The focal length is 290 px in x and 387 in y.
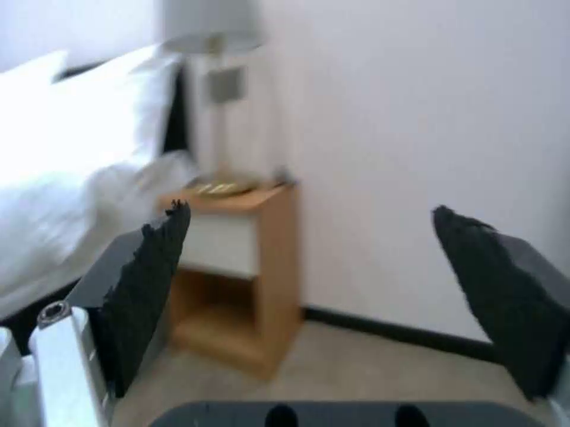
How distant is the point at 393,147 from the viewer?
93.3 cm

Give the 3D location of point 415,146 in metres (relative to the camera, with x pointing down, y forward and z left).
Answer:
(-0.159, 0.905, -0.404)

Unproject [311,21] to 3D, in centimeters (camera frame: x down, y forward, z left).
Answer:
(-48.8, 97.2, -8.4)

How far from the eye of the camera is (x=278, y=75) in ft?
3.468

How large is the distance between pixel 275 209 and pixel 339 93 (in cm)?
37.1

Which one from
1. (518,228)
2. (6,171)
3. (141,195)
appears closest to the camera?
(6,171)

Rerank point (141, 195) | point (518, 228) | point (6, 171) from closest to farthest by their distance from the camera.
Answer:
point (6, 171)
point (518, 228)
point (141, 195)

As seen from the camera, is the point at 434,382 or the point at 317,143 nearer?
the point at 434,382

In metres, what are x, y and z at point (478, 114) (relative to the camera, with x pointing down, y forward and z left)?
(-0.213, 0.822, -0.548)

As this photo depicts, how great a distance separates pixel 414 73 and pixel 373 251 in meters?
0.449

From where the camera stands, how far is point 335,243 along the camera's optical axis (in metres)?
1.066

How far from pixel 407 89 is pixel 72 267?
39.71 inches

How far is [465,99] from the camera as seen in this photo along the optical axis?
2.719ft

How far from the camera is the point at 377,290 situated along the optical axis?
3.373 feet

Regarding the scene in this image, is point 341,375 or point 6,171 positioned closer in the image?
point 6,171

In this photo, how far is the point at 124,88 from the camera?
106.0cm

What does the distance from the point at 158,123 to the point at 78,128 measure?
0.882ft

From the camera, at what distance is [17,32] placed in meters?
1.602

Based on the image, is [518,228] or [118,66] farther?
[118,66]

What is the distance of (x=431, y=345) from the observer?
974 millimetres

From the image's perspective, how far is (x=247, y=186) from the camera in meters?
0.930

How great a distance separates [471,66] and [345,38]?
37.1cm

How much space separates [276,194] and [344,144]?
11.06 inches
